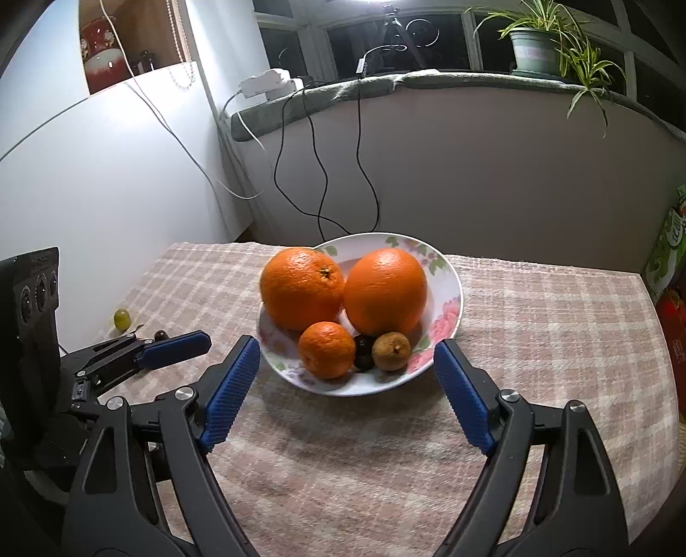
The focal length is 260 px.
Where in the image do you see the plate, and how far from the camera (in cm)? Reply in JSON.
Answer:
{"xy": [449, 274], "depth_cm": 21.6}

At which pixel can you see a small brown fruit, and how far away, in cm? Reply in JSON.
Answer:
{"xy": [391, 351], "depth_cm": 16.2}

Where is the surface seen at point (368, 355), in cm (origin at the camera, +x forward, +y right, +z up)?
(18.2, 1.7, -6.0)

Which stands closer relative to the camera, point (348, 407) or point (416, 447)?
point (416, 447)

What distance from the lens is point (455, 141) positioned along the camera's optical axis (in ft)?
1.405

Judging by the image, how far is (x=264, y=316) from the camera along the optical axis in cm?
22.9

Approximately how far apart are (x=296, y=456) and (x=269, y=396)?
60 mm

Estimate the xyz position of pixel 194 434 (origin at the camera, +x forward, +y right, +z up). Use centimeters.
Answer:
(5.7, -4.4, -4.8)

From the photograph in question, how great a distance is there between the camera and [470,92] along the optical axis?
0.355 m

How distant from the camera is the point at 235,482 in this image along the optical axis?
138 mm

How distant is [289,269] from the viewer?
20.2 centimetres

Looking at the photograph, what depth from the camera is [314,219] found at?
0.663 m

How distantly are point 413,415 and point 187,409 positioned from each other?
0.153 m

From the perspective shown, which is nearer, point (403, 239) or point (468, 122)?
point (403, 239)

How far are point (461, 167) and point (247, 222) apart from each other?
592 millimetres

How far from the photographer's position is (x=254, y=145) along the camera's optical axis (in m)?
0.577

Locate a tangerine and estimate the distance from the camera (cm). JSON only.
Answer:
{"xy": [326, 349], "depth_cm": 16.4}

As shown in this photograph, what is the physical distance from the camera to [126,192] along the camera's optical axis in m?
0.379

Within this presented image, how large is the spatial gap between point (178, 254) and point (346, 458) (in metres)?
0.462

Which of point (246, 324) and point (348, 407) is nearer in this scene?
point (348, 407)
